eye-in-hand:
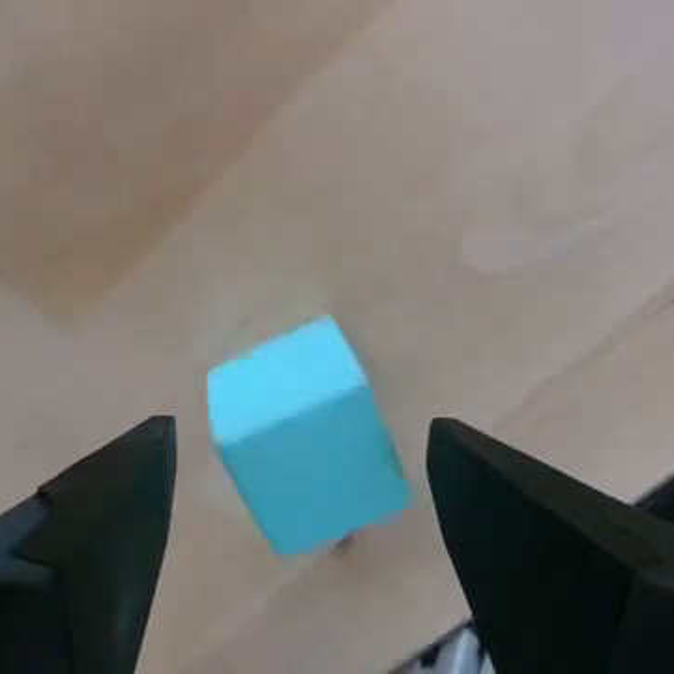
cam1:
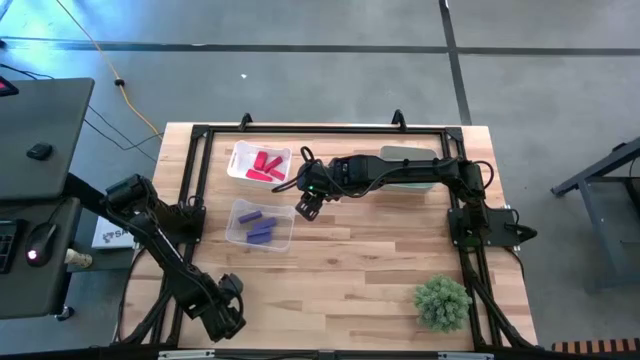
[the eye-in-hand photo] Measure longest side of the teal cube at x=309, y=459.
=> 0.043 metres.
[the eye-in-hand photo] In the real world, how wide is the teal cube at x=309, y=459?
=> 0.030 metres.
